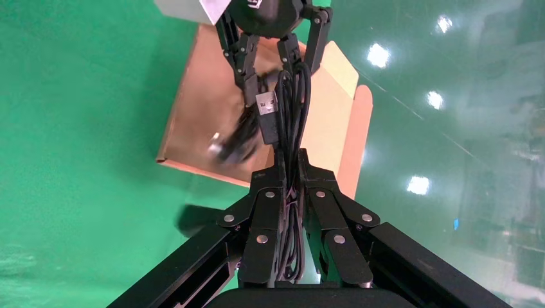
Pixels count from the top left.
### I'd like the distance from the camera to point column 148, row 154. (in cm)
36.3

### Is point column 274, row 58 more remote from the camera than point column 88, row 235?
Yes.

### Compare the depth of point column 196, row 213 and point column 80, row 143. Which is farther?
point column 196, row 213

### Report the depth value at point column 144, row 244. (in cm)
35.9

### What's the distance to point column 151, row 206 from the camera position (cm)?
36.3

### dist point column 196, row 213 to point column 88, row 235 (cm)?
12.9

